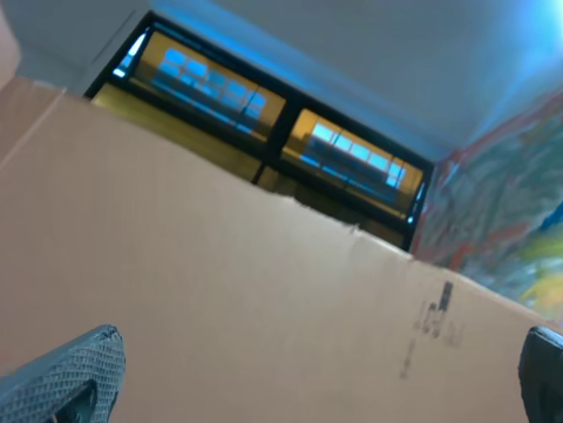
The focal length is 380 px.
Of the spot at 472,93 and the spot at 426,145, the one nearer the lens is the spot at 472,93.
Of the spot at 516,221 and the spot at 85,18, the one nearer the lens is the spot at 516,221.
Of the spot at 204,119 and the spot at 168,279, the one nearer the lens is the spot at 168,279.
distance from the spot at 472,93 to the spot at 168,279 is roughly 205 centimeters
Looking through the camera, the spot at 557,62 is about 170 centimeters away.
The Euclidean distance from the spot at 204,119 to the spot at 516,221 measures 196 centimeters.
